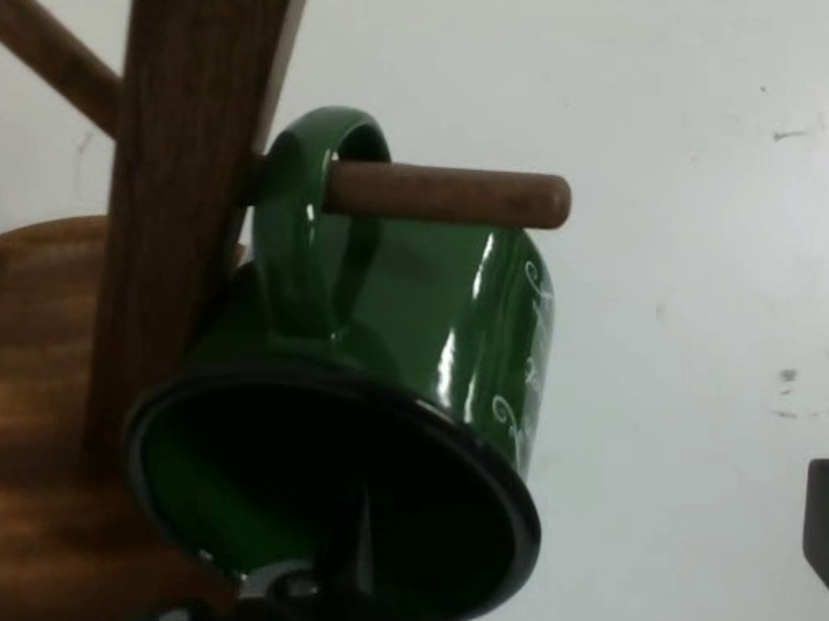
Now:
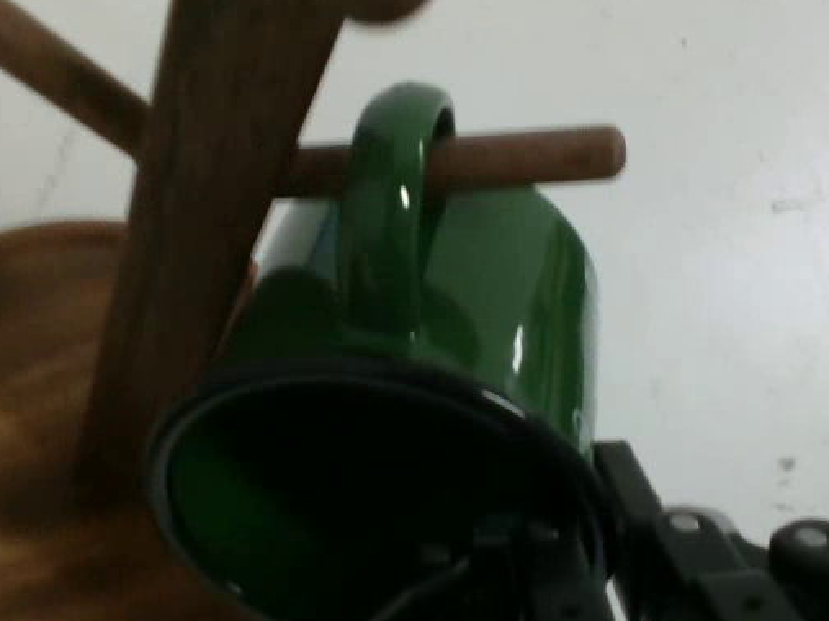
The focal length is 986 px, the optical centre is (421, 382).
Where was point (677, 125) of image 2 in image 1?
[679, 58]
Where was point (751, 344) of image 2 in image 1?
[753, 263]
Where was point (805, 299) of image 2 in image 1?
[806, 221]
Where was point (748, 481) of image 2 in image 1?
[750, 390]
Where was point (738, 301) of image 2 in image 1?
[740, 224]
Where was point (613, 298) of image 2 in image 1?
[618, 223]
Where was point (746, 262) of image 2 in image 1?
[748, 187]
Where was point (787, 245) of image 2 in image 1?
[789, 171]
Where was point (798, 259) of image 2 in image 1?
[800, 183]
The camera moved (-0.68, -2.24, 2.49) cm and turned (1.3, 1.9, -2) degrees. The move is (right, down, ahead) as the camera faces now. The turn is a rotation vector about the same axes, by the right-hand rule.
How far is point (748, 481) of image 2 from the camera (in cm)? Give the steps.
In image 1: (750, 390)
Lens distortion: small
Without the rotation = (750, 390) rotated by (-1.3, -1.9, 2) degrees = (713, 423)
Parallax in y = 423 - 481 = -58 px
Pixels from centre = 423 - 382 = 41 px
Depth = (focal length * move down - pixels from centre * move ahead) / parallax = (986 * (-2.24) - 41 * 2.49) / (-58) = (-2208.64 - 102.09) / (-58) = -2310.73 / (-58) = 39.8 cm
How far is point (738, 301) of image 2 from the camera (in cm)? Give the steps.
In image 1: (740, 224)
Lens distortion: small
Without the rotation = (740, 224) rotated by (-1.3, -1.9, 2) degrees = (708, 259)
Parallax in y = 259 - 301 = -42 px
Pixels from centre = 259 - 382 = -123 px
Depth = (focal length * move down - pixels from centre * move ahead) / parallax = (986 * (-2.24) - (-123) * 2.49) / (-42) = (-2208.64 - (-306.27)) / (-42) = -1902.37 / (-42) = 45.3 cm
